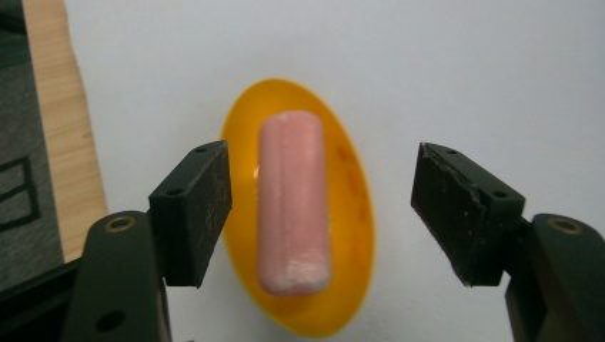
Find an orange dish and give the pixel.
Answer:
<353, 235>
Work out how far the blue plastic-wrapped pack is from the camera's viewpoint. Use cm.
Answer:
Blue plastic-wrapped pack not visible.
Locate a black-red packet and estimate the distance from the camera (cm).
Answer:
Not visible.
